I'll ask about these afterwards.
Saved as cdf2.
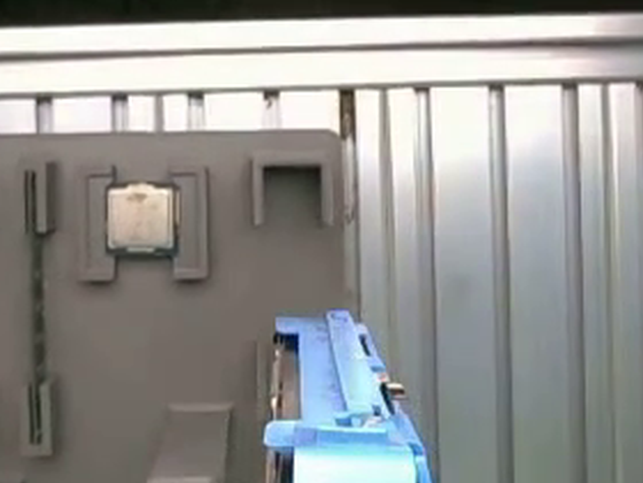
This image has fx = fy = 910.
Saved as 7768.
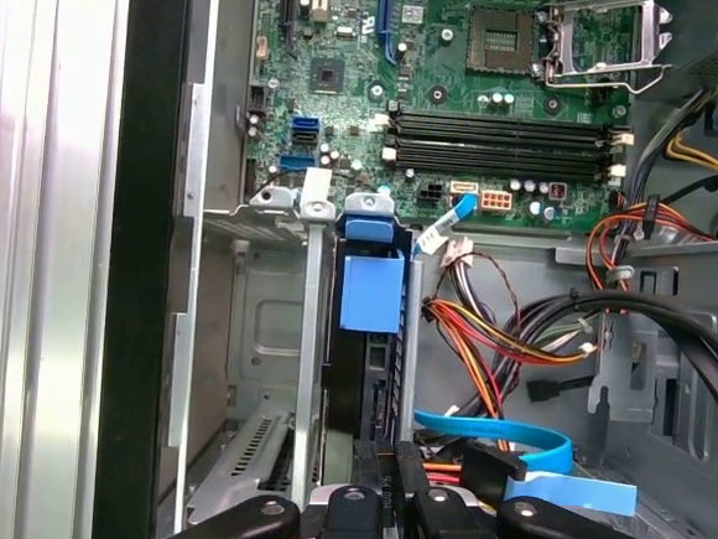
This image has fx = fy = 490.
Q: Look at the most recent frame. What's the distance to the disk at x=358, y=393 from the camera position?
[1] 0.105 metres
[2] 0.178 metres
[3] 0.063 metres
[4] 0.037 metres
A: 2
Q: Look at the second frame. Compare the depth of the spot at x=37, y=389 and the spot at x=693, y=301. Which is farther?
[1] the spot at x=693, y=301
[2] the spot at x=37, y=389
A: 2
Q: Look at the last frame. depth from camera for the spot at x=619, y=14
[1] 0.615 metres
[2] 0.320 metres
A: 2
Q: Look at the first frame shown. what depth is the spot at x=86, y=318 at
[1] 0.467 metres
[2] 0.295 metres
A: 1
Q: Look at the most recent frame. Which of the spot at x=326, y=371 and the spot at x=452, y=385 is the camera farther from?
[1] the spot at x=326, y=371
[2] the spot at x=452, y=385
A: 2
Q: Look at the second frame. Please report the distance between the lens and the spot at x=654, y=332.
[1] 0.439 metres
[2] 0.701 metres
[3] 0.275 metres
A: 3
